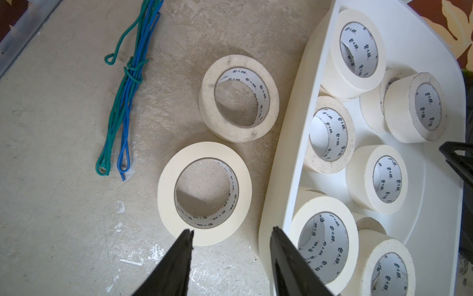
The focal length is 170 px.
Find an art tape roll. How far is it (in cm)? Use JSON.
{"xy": [214, 227], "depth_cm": 20.3}
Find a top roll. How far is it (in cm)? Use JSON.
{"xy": [353, 38], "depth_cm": 27.4}
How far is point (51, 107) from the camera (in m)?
0.191
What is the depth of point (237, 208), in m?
0.214
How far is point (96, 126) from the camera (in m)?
0.203
